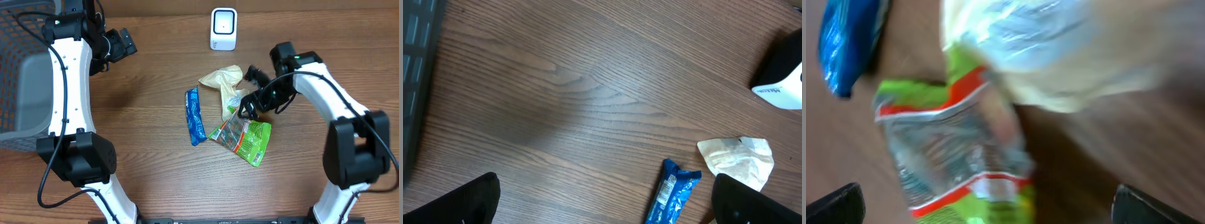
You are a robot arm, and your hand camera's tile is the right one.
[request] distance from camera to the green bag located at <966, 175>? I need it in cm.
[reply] Roughly 14.6 centimetres from the viewpoint.
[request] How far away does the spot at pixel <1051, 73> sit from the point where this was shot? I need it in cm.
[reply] 15.4 centimetres, roughly.
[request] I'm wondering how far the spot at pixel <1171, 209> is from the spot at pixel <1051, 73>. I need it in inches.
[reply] Around 3.7 inches.
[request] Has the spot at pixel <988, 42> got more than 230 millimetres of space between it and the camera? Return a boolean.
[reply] False
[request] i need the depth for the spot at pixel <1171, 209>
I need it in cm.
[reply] Looks like 7.6 centimetres.
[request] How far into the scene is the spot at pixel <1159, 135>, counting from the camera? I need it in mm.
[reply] Estimated at 139 millimetres.
